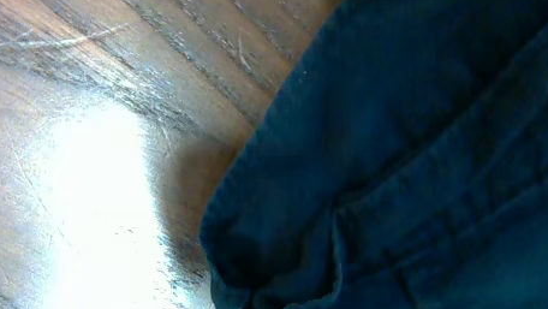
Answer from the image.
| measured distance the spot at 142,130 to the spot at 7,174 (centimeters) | 3.2 |
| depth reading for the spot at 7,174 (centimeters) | 8.7 |
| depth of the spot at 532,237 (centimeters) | 9.4 |
